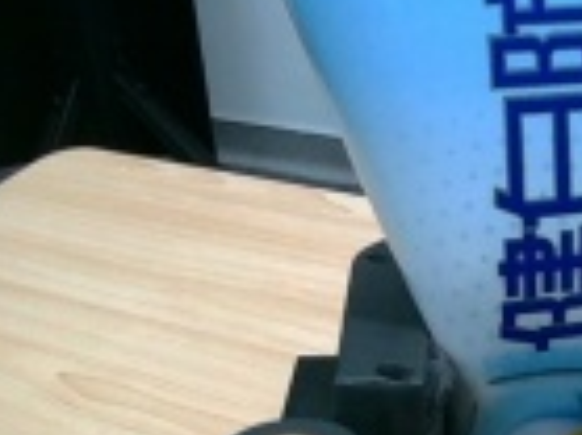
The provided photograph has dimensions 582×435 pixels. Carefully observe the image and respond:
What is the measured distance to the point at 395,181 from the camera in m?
0.079

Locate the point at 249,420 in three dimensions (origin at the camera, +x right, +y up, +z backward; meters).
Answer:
(-0.015, -0.080, -0.363)

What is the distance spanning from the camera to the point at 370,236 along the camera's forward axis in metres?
0.473

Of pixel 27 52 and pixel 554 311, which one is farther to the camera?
pixel 27 52

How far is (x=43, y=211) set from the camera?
539mm

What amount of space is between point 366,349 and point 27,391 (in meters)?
0.344

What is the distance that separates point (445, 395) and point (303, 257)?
38.0 cm

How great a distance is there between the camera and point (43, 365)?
413mm

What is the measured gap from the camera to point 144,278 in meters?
0.466

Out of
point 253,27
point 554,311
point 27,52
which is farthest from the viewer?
point 253,27

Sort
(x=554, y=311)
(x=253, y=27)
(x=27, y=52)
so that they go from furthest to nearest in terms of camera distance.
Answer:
(x=253, y=27)
(x=27, y=52)
(x=554, y=311)

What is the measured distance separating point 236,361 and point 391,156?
327 millimetres

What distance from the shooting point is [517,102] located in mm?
74

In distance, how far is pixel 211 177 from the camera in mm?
549

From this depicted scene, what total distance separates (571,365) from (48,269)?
428 mm

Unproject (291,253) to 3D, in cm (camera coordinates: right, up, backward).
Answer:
(0.2, -1.8, -46.9)

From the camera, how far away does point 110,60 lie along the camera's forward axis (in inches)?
63.09

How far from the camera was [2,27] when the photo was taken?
1.562 metres

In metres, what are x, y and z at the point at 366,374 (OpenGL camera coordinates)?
(0.007, -0.013, -0.077)

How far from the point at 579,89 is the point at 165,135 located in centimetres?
161.6

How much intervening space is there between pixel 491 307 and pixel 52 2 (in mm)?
1559
